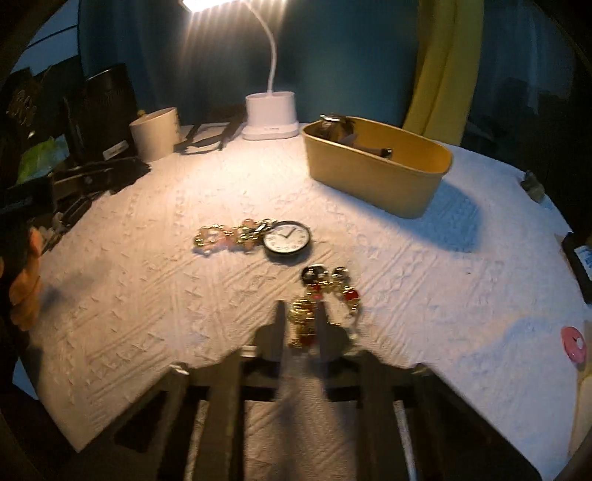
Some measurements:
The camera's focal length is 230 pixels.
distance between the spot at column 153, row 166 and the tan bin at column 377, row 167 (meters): 0.362
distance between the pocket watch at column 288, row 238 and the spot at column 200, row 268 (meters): 0.077
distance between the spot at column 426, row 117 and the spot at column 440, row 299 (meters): 0.392
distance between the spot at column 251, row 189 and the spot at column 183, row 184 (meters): 0.102
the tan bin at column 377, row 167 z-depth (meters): 0.185
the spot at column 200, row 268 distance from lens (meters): 0.173
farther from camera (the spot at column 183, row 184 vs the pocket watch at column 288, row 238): spot at column 183, row 184
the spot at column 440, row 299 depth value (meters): 0.145
